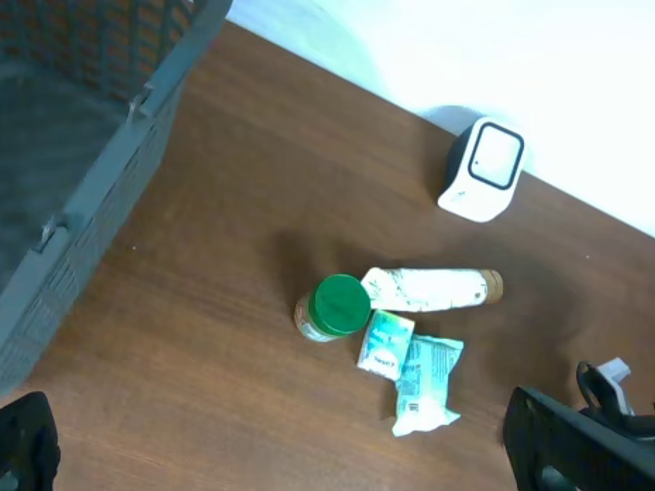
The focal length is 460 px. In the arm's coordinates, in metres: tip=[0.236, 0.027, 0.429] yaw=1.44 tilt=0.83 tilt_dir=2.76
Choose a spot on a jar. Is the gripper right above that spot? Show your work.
Jar: pixel (333, 308)
Spot straight below the gripper: (173, 415)
Error right in the image ≈ 0.158 m
Error up in the image ≈ 0.112 m
Image right, in the arm's axes = (cos(yaw), sin(yaw)) = (cos(1.44), sin(1.44)) = (0.130, 0.991)
Image up, in the arm's axes = (-sin(yaw), cos(yaw)) = (-0.991, 0.130)
Move = error right × image right + error up × image up = 0.158 × (0.130, 0.991) + 0.112 × (-0.991, 0.130) = (-0.090, 0.171) m
Target = tip + move = (0.236, 0.027) + (-0.090, 0.171) = (0.146, 0.198) m
Length of the move = √((-0.090)² + 0.171²) = 0.193 m
Lined up (within 0.02 m)? 0.193 ≥ 0.02, so no
